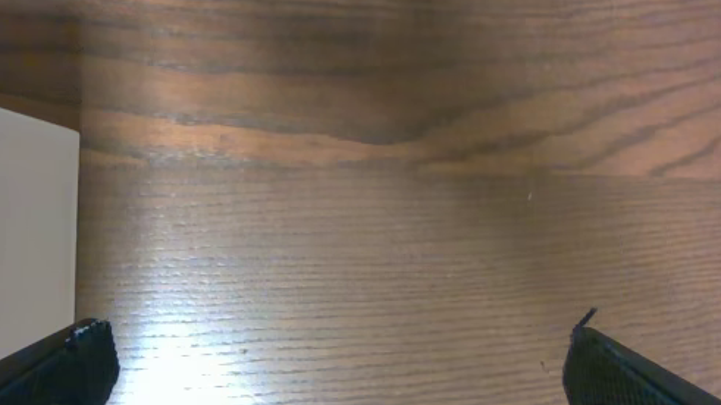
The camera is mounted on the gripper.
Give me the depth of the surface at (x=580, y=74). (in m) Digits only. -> 0.276
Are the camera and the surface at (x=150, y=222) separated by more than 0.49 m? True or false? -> False.
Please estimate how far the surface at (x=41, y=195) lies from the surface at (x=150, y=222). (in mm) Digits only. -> 55
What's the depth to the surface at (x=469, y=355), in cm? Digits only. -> 26.5
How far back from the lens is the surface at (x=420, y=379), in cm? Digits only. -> 25.9
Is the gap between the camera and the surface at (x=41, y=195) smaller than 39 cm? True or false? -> True.
